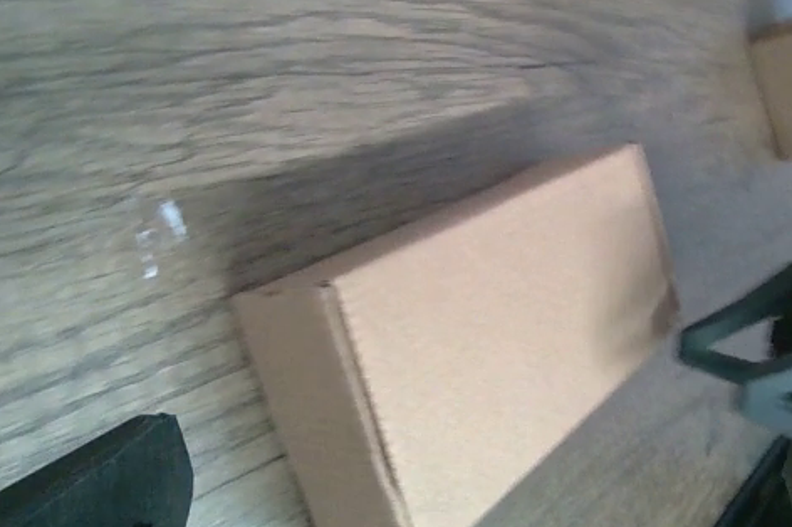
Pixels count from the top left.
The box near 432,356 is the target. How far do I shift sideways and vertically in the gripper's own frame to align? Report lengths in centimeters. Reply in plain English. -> In the gripper frame, pointing the fingers straight at the box near 432,356 calls for a shift of 1.7 cm left and 5.2 cm down.
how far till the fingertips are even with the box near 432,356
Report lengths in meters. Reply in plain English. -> Moving straight along its axis, the tool tip reaches the level of the box near 432,356 after 0.089 m.
